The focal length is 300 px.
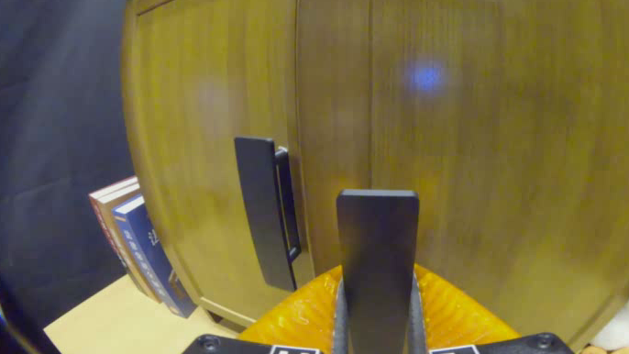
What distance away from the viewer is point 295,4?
0.153 meters

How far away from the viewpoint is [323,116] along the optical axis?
17.4 cm

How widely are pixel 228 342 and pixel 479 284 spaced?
18.2 cm

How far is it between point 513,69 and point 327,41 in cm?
10.8

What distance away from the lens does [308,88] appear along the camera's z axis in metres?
0.171

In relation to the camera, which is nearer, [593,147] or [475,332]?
[475,332]

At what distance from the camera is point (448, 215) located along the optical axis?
166 mm

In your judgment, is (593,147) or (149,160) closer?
(593,147)

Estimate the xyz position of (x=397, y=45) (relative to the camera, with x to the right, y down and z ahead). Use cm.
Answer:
(4.2, -8.1, 13.9)

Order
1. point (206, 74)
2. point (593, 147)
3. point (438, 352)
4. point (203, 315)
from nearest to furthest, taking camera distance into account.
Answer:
1. point (438, 352)
2. point (593, 147)
3. point (206, 74)
4. point (203, 315)

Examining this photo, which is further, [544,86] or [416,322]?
[544,86]

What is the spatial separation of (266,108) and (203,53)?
0.287 ft

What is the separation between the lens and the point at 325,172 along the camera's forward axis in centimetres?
18.9

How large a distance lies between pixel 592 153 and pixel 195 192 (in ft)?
1.098

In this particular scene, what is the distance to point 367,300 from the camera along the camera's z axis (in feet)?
0.416

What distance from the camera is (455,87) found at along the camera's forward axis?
5.32 inches

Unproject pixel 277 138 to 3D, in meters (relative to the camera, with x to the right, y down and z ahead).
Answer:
(-0.028, -0.031, 0.212)

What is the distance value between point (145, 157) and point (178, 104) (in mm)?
111

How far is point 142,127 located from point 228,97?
0.508ft

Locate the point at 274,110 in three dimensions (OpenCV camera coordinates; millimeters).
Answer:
(-30, -53, 204)

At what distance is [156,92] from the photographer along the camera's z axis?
0.858 ft

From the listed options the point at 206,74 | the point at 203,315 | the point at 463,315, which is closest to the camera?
the point at 463,315

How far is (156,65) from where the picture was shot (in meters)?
0.249
